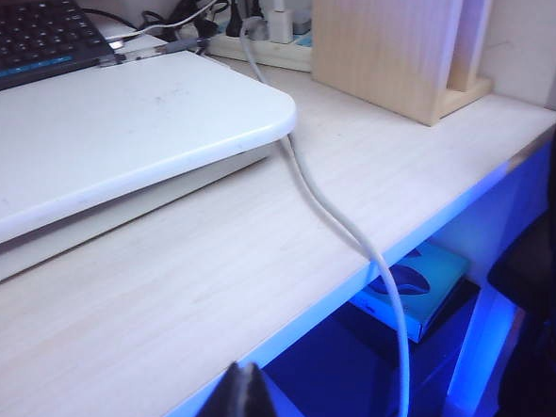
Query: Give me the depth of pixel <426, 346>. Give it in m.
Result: around 0.628 m
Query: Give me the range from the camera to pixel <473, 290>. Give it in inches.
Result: around 27.0 in
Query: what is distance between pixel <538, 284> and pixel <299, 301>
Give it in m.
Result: around 0.254 m
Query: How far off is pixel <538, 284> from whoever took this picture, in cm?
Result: around 40.1 cm
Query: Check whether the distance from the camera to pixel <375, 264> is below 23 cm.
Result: no
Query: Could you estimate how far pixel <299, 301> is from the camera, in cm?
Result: around 29.5 cm
